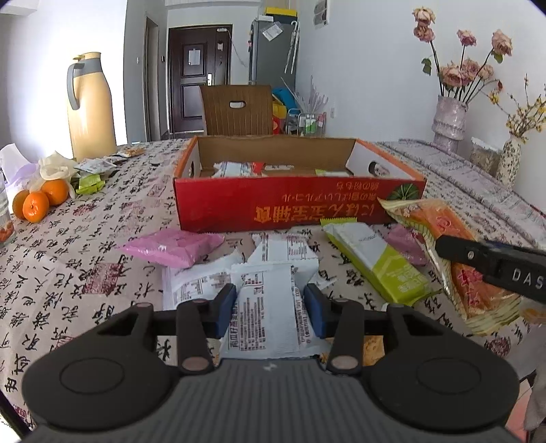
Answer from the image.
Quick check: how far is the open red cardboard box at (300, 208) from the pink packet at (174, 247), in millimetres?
Estimated: 149mm.
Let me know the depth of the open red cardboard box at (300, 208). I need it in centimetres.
That's 29cm.
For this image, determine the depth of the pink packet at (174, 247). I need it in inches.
Estimated at 8in.
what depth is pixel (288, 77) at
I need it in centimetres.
Maybe 277cm.
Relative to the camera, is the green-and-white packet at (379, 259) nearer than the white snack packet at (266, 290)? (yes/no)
No.
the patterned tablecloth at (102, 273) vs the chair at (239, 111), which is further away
The chair sits farther back.
